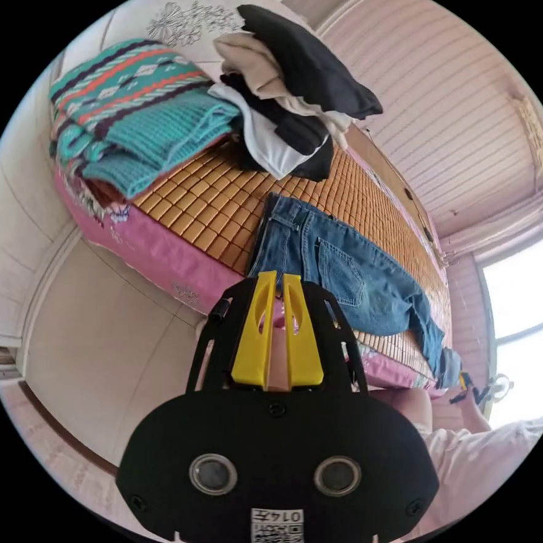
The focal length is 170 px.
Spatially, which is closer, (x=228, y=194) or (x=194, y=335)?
(x=228, y=194)

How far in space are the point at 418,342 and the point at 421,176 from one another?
2077mm

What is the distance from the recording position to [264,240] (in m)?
0.32

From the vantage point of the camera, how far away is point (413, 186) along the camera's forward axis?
5.220 feet

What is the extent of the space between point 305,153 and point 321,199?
8.06 inches

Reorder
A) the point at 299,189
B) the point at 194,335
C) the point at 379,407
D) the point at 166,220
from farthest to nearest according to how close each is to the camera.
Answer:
the point at 194,335 → the point at 299,189 → the point at 166,220 → the point at 379,407

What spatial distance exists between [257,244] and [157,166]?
20.9 centimetres

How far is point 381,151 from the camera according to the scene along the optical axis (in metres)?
1.39

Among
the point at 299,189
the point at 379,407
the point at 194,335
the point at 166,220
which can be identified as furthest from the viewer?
the point at 194,335

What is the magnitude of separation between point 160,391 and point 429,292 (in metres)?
1.56

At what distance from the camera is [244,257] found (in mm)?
314

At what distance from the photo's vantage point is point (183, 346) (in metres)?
0.68

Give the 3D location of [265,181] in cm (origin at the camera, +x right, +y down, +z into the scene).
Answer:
(-1.7, -22.3, 40.0)

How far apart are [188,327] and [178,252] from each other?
55.6cm

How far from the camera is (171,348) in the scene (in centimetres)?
65.0

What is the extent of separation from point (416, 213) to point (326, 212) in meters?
1.42

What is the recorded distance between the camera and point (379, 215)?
0.69 m

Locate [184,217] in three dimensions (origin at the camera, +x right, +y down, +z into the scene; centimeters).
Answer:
(-15.6, -9.6, 28.5)

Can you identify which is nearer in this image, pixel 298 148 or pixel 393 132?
pixel 298 148

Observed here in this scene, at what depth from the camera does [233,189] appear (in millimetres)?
350

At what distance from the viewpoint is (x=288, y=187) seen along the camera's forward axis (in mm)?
428

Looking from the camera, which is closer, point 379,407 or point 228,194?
point 379,407

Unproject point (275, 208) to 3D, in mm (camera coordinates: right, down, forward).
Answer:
(7, -130, 351)
